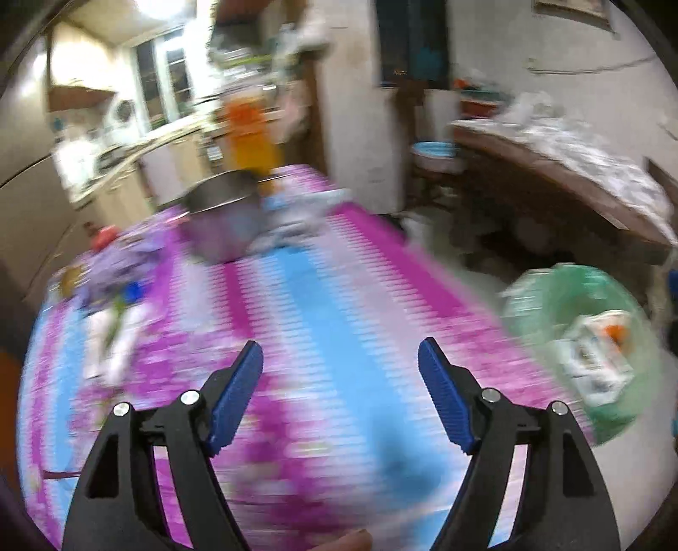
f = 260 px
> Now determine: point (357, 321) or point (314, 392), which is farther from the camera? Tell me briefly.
Point (357, 321) is the more distant one.
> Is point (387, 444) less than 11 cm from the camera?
No
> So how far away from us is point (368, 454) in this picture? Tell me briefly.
Close to 15.8 cm.
